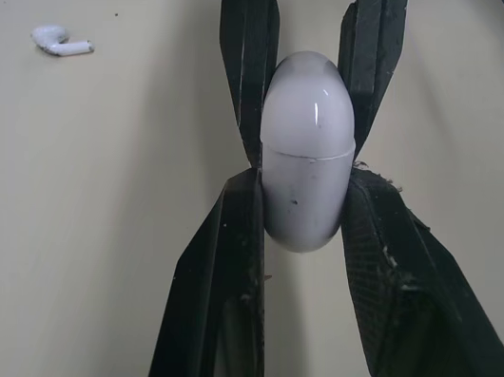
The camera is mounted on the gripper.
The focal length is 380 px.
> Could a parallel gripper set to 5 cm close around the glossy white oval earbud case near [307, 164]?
Yes.
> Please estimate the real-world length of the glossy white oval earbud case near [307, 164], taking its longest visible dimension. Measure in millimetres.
45 mm.
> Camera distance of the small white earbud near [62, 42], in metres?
0.206 m.
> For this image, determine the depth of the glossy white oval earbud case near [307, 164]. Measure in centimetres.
7.5 cm.
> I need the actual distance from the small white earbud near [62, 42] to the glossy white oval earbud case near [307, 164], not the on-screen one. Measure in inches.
7.5 in.
